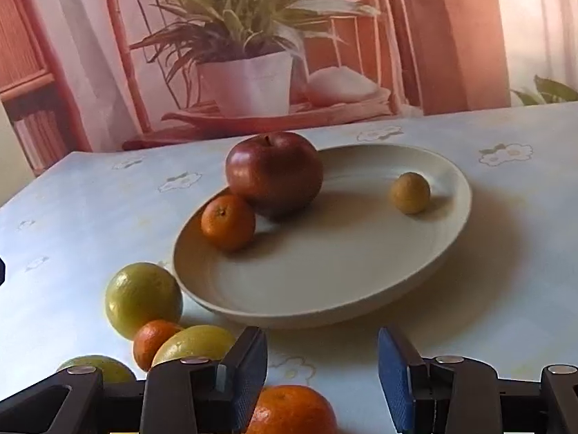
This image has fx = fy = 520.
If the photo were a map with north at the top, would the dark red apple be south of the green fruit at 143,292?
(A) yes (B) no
B
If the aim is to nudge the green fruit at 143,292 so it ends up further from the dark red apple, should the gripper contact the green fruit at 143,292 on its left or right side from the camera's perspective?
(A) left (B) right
B
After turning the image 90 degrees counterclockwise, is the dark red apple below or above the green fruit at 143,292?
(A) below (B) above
B
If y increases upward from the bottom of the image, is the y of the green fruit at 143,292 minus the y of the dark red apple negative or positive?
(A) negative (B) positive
A
